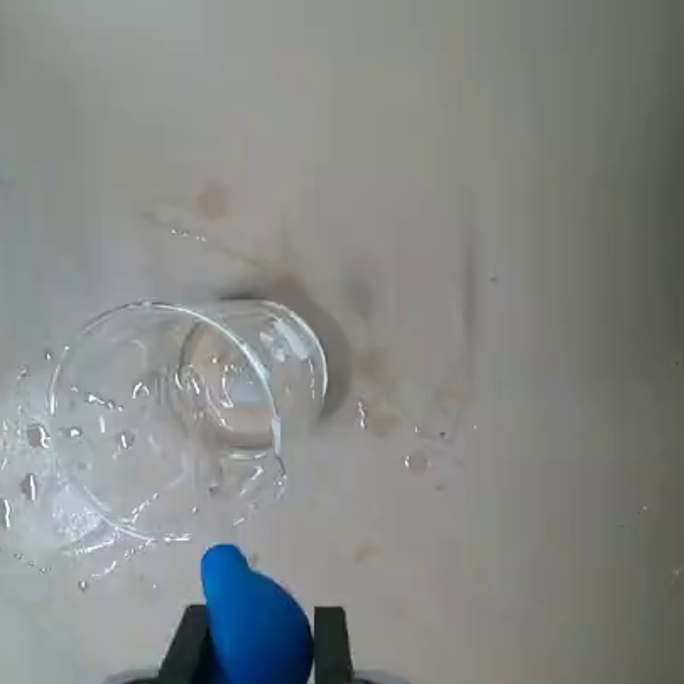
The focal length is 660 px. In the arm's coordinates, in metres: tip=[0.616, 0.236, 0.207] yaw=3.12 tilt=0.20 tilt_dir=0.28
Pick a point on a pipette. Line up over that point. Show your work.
Pipette: pixel (254, 642)
Going straight down, the gripper lands at: (267, 637)
Error right in the picture ≈ 0.002 m
Error up in the picture ≈ 0.008 m
Picture right, in the arm's axes = (cos(yaw), sin(yaw)) = (cos(3.12), sin(3.12)) = (-1.000, 0.022)
Picture up, in the arm's axes = (-sin(yaw), cos(yaw)) = (-0.022, -1.000)
Move = error right × picture right + error up × picture up = 0.002 × (-1.000, 0.022) + 0.008 × (-0.022, -1.000) = (-0.002, -0.008) m
New position = tip + move = (0.616, 0.236) + (-0.002, -0.008) = (0.614, 0.228) m
Length of the move = √((-0.002)² + (-0.008)²) = 0.008 m
Lined up before the move (within 0.02 m)? 0.008 < 0.02, so yes
